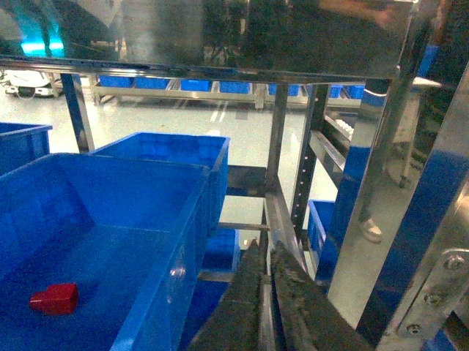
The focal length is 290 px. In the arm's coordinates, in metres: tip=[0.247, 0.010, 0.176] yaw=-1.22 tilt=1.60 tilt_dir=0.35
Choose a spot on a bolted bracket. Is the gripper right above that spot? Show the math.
Bolted bracket: at (440, 286)
Where the gripper would land: below the image
Error right in the image ≈ 0.178 m
Error up in the image ≈ 0.115 m
Image right, in the arm's axes = (cos(yaw), sin(yaw)) = (cos(-1.22), sin(-1.22)) = (0.344, -0.939)
Image up, in the arm's axes = (-sin(yaw), cos(yaw)) = (0.939, 0.344)
Move = error right · image right + error up · image up = 0.178 · (0.344, -0.939) + 0.115 · (0.939, 0.344) = (0.169, -0.128) m
Target = tip + move = (0.247, 0.010) + (0.169, -0.128) = (0.416, -0.118) m
Length of the move = √(0.169² + (-0.128)²) = 0.212 m
Lined up (within 0.02 m)? 0.212 ≥ 0.02, so no
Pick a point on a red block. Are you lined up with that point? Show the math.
Red block: at (55, 298)
Where the gripper would land: below the image
Error right in the image ≈ -0.268 m
Error up in the image ≈ 0.210 m
Image right, in the arm's axes = (cos(yaw), sin(yaw)) = (cos(-1.22), sin(-1.22)) = (0.344, -0.939)
Image up, in the arm's axes = (-sin(yaw), cos(yaw)) = (0.939, 0.344)
Move = error right · image right + error up · image up = -0.268 · (0.344, -0.939) + 0.210 · (0.939, 0.344) = (0.105, 0.324) m
Target = tip + move = (0.247, 0.010) + (0.105, 0.324) = (0.352, 0.334) m
Length of the move = √(0.105² + 0.324²) = 0.341 m
Lined up (within 0.02 m)? 0.341 ≥ 0.02, so no
